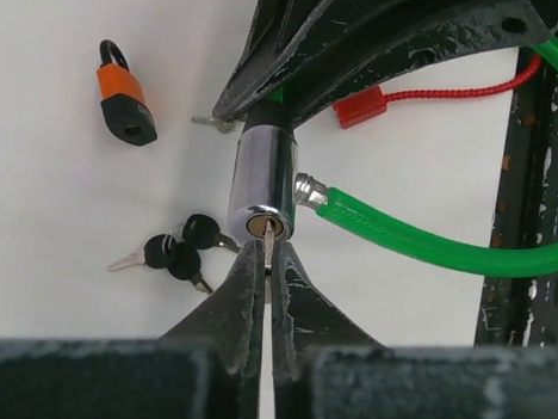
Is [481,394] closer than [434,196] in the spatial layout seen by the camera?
Yes

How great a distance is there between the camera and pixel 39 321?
0.356 meters

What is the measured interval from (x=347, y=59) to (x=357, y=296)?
17.3 centimetres

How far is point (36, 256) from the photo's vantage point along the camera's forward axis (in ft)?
1.193

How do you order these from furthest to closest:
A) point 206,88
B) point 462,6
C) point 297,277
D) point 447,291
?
point 206,88 > point 447,291 > point 462,6 > point 297,277

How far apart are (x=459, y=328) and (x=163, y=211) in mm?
202

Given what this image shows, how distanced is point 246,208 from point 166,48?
0.251 metres

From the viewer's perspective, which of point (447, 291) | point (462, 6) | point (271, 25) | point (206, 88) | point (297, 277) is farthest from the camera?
point (206, 88)

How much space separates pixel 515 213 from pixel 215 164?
19.2 cm

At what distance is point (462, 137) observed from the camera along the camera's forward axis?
0.318 meters

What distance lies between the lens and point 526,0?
14.2 cm

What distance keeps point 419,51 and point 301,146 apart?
0.167 m

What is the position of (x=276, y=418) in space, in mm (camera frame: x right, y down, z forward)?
(0, 21, 52)

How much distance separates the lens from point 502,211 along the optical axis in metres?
0.308

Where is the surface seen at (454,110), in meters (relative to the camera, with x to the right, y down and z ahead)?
(0.111, -0.063, 0.321)

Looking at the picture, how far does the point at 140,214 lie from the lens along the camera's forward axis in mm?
353

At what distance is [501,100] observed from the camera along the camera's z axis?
0.316 meters

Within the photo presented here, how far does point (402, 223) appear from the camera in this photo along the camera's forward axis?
188 millimetres

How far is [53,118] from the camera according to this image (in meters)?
0.377

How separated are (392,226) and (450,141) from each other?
15.7 centimetres

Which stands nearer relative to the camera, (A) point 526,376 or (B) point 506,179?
(A) point 526,376

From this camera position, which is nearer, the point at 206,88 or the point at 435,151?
the point at 435,151

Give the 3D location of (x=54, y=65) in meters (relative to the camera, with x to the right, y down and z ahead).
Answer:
(-0.171, -0.110, 0.384)
